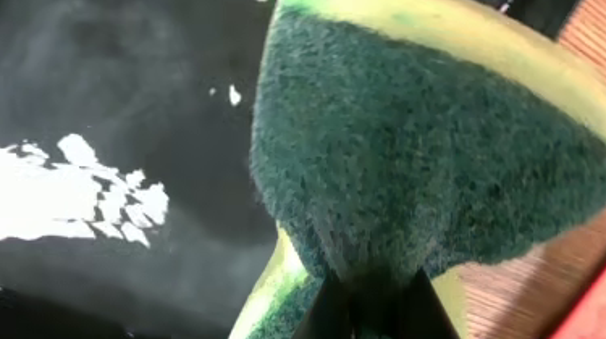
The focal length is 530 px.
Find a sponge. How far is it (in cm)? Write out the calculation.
Pixel: (437, 155)
Edge pixels: (253, 172), (600, 206)
Size in the image = √((600 − 253)² + (206 − 172)²) = 349 px
Physical size ≈ 5.7 cm
Distance from the camera = focal length × physical size ÷ size in the image = 530 × 5.7 ÷ 349 = 8.7 cm
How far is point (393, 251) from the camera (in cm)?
8.2
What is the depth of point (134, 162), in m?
0.20
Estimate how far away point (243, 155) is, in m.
0.21
